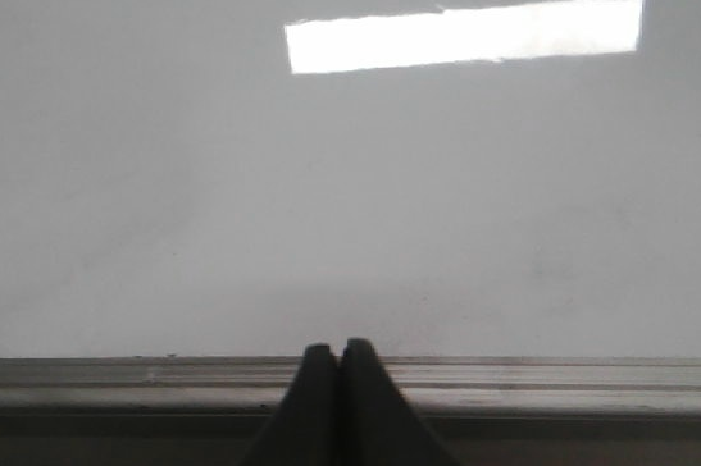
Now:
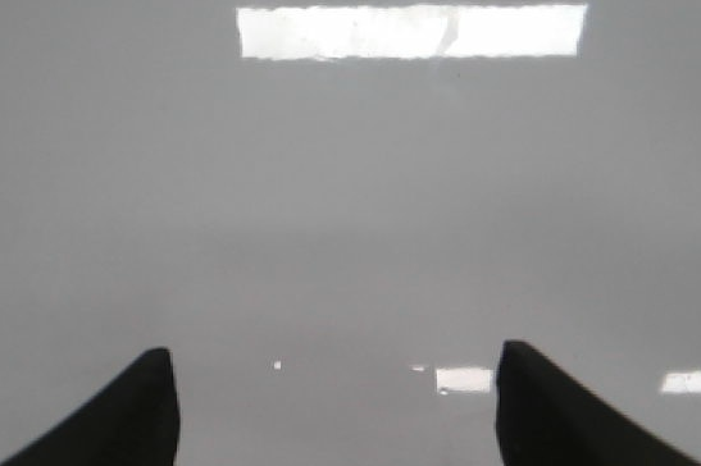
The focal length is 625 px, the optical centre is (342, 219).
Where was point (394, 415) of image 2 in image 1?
[470, 215]
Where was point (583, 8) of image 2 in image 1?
out of view
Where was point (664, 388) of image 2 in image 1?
out of view
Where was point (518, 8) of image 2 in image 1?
out of view
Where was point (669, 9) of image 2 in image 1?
out of view
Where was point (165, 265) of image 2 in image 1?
[191, 57]
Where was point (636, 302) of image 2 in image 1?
out of view
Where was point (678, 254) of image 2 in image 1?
out of view
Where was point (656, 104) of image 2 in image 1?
out of view
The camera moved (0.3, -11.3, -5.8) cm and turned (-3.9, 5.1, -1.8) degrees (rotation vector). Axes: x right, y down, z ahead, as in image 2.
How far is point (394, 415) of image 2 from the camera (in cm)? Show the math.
Match in image 1: (470, 215)
Lens distortion: small
Without the rotation = (470, 215) rotated by (3.9, -5.1, 1.8) degrees = (414, 176)
Shift in y = 176 - 415 = -239 px
Pixels from centre = 176 - 219 = -43 px
Depth = (focal length * move down - pixels from centre * move ahead) / shift = (625 * (-11.3) - (-43) * (-5.8)) / (-239) = (-7062.5 - 249.4) / (-239) = -7311.9 / (-239) = 30.6 cm
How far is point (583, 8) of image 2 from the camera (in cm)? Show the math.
Match in image 1: out of view, so can't triangulate
Depth ≈ 32.7 cm
